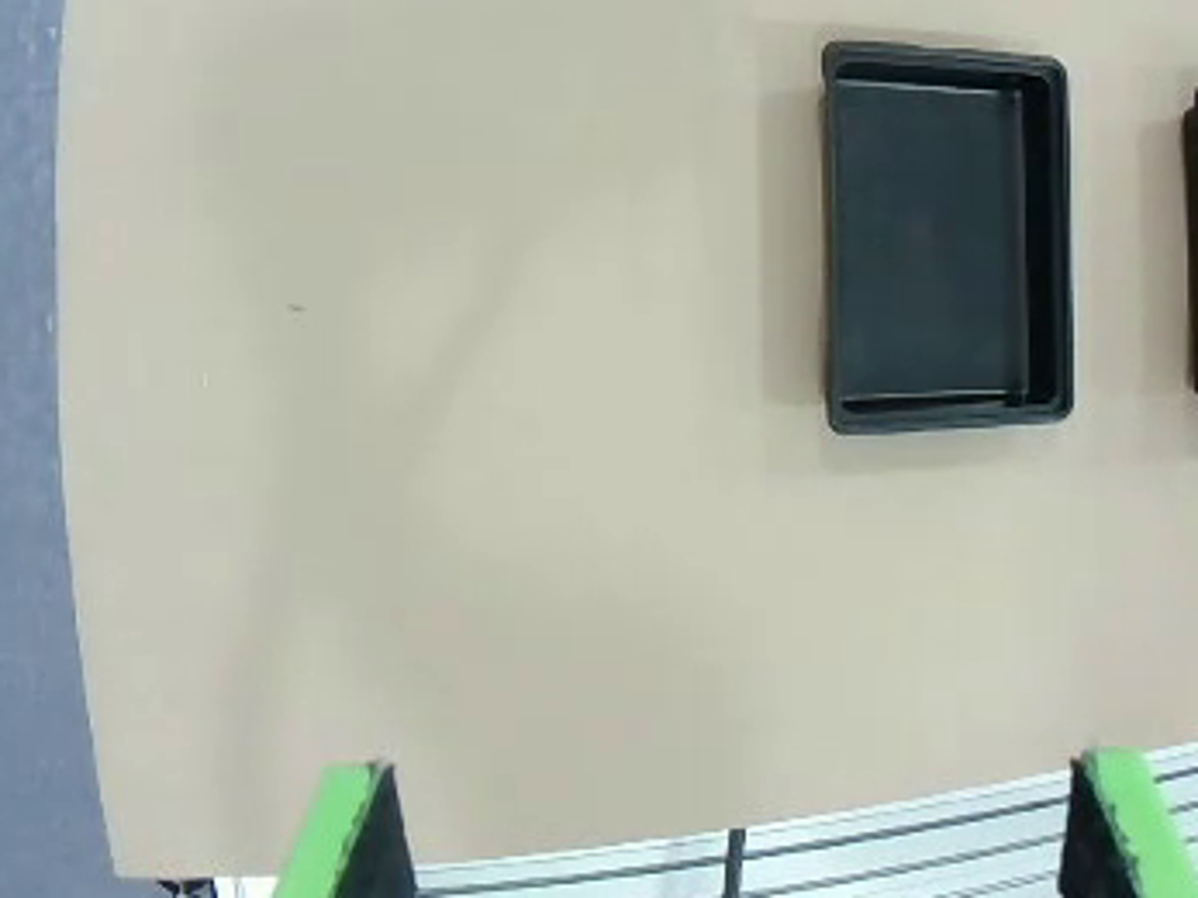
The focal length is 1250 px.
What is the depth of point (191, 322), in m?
0.53
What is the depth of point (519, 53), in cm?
56.3
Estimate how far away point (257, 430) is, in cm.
54.1
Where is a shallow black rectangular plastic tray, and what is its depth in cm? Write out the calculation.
Position in the image: (947, 143)
Opposite edges: (828, 238), (1070, 235)
Size in the image = sqrt((1070 - 828)^2 + (238 - 235)^2) = 242 px
Physical size: about 12.9 cm
Depth = focal length * physical size / size in the image = 1250 * 12.9 / 242 = 66.6 cm
